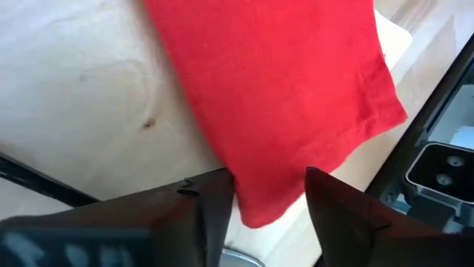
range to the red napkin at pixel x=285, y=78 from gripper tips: 45 mm.
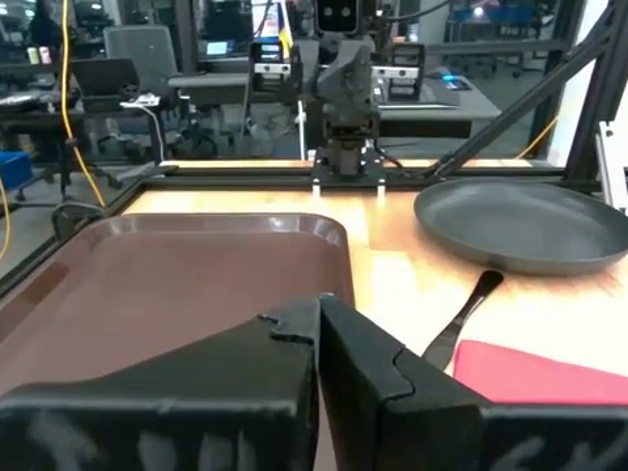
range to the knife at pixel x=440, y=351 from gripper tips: 308 mm.
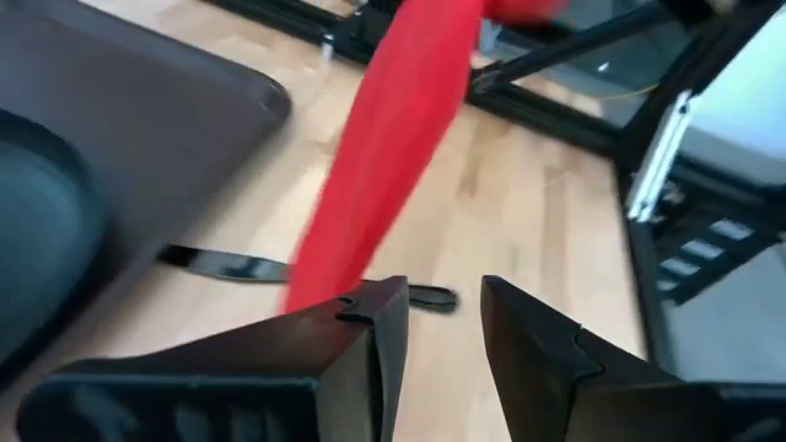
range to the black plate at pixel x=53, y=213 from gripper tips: 286 mm.
